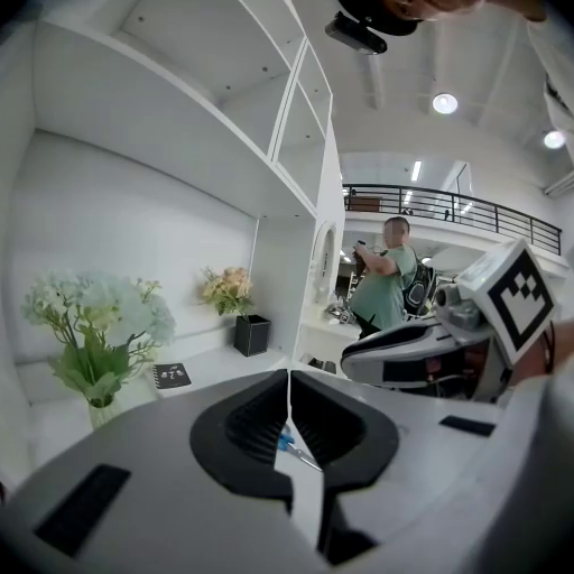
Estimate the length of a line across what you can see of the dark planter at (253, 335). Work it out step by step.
Actual size ≈ 11.7 cm
Edge pixels: (234, 335), (268, 335)
Size in pixels = 268 − 234 = 34 px
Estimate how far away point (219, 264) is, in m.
0.531
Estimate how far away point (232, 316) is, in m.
0.625
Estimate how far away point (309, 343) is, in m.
1.149
